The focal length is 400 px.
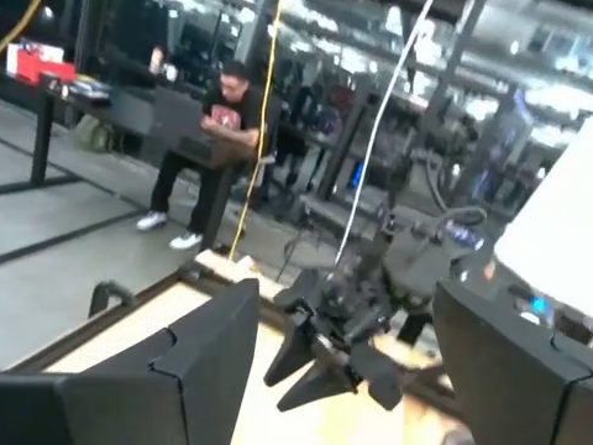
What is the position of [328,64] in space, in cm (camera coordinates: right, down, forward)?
(27.6, -136.2, 346.4)

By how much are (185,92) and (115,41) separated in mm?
832

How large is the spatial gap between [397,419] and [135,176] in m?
3.60

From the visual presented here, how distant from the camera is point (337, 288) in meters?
0.40

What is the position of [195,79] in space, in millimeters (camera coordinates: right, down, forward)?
(-936, -1329, 3762)

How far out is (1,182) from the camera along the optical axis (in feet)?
9.22

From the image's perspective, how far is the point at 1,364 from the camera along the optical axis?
155.8cm

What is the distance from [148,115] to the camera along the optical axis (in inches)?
98.42

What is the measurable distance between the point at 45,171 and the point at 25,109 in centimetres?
153.6

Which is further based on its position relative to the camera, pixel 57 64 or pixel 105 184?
pixel 105 184

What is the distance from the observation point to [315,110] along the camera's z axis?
359.2 cm

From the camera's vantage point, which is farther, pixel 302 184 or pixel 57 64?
pixel 302 184

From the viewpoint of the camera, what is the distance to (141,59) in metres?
3.80

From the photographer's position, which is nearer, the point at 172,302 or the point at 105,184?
the point at 172,302

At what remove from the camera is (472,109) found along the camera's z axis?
127.34 inches

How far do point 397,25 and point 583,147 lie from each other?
125.08 inches

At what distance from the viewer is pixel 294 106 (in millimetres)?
3623

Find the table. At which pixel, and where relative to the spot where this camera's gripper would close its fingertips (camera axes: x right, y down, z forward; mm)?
(219, 137), offset (-472, -524, 2296)
